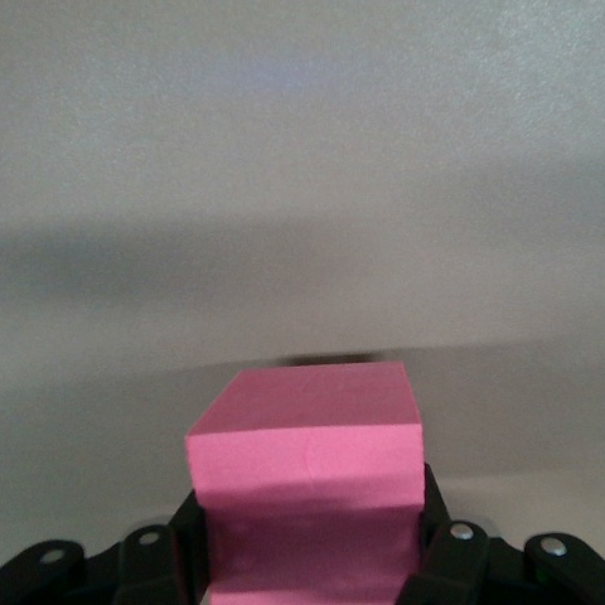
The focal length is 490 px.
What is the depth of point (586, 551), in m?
0.104
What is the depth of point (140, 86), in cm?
16.3
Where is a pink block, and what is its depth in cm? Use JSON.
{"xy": [305, 454], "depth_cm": 11.6}
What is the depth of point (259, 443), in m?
0.116
